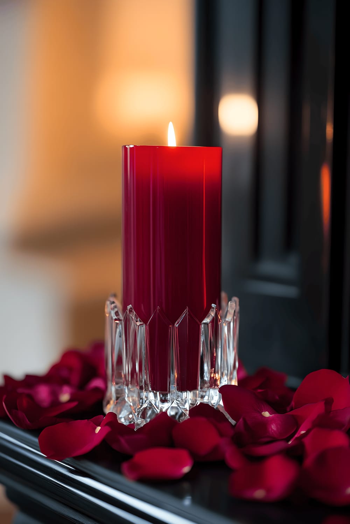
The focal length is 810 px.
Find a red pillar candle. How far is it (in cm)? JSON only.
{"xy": [173, 250], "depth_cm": 56.0}
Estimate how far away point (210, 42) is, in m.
0.78
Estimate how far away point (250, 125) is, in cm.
75.3
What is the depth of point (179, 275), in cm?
56.2
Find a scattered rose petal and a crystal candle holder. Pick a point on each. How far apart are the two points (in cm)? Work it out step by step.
Scattered rose petal: at (255, 417), depth: about 53.5 cm
Crystal candle holder: at (168, 360), depth: about 56.0 cm
Gap across the image: about 6.7 cm
Depth gap = 56.0 - 53.5 = 2.5 cm
Straight-line distance = sqrt(gap across the image^2 + depth gap^2) = sqrt(6.7^2 + 2.5^2) = 7.2 cm
